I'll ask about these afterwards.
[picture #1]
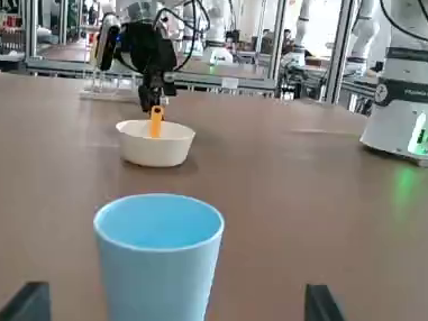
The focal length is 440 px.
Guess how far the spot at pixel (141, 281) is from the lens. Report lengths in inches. 9.3 inches
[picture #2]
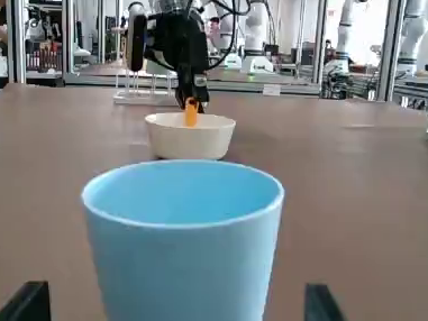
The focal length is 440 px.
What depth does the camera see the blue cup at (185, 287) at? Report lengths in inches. 5.8 inches
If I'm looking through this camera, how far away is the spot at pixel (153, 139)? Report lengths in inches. 21.8 inches
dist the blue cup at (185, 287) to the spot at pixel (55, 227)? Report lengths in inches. 8.6 inches
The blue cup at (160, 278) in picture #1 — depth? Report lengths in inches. 9.4 inches
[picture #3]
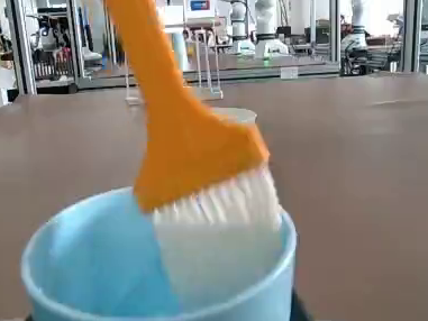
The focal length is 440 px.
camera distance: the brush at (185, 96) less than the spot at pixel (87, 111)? Yep
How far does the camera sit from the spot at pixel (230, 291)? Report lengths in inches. 4.6 inches
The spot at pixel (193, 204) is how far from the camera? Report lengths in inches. 4.4 inches
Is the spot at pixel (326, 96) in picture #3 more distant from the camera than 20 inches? Yep
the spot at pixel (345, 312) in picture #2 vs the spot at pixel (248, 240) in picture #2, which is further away The spot at pixel (345, 312) in picture #2
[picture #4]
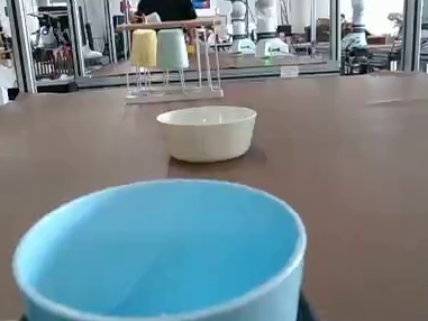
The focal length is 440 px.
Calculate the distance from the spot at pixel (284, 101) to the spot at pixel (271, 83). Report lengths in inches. 13.3 inches
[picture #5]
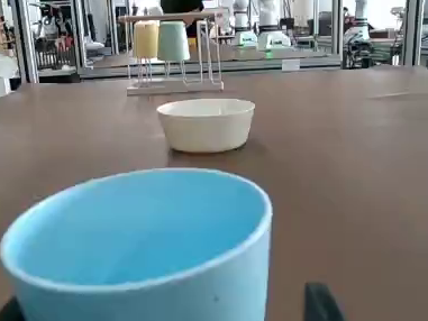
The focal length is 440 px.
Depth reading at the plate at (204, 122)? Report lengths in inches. 18.9 inches
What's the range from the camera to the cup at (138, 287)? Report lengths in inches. 3.8 inches
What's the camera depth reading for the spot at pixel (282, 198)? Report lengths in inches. 14.4 inches
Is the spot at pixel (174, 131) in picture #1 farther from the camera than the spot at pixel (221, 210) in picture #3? Yep
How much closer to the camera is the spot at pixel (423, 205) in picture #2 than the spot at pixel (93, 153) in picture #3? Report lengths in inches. 5.2 inches
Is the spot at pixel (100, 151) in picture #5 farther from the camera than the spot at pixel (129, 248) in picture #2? Yep
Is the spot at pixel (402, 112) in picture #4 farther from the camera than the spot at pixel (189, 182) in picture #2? Yep
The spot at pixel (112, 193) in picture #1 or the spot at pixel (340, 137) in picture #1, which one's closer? The spot at pixel (112, 193) in picture #1
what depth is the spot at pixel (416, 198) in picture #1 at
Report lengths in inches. 25.1 inches
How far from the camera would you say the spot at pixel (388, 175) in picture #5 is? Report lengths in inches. 16.1 inches
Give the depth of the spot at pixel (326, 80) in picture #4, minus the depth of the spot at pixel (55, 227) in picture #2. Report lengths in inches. 34.3 inches
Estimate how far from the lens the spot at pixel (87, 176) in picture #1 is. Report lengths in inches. 22.1 inches
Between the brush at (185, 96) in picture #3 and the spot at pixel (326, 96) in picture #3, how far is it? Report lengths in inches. 34.9 inches
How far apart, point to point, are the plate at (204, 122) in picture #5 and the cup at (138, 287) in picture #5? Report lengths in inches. 15.3 inches
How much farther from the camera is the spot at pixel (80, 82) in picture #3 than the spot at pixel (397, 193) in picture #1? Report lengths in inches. 45.3 inches
